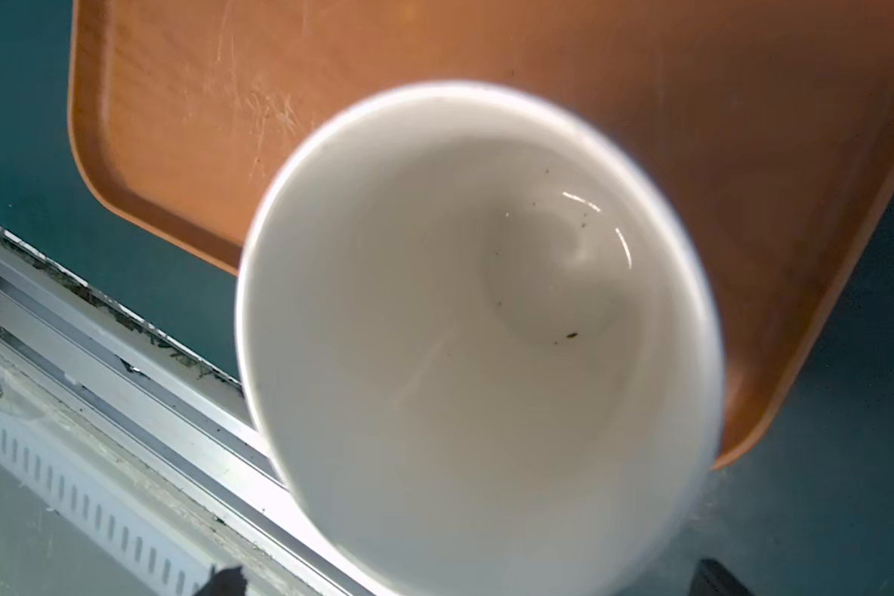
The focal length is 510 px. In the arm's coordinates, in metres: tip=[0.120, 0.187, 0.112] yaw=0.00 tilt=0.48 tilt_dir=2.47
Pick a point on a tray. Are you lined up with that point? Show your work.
Tray: pixel (752, 25)
Going straight down, the gripper lands at: (451, 594)
Gap right in the picture ≈ 0.053 m
Gap up in the picture ≈ 0.114 m
Picture right, in the arm's axes = (cos(yaw), sin(yaw)) = (cos(0.00), sin(0.00)) = (1.000, 0.000)
Picture up, in the arm's axes = (-sin(yaw), cos(yaw)) = (0.000, 1.000)
Move = gap right · picture right + gap up · picture up = 0.053 · (1.000, 0.000) + 0.114 · (0.000, 1.000) = (0.053, 0.114) m
New position = tip + move = (0.120, 0.187) + (0.053, 0.114) = (0.173, 0.301) m
Length of the move = √(0.053² + 0.114²) = 0.126 m
Lined up (within 0.02 m)? 0.126 ≥ 0.02, so no
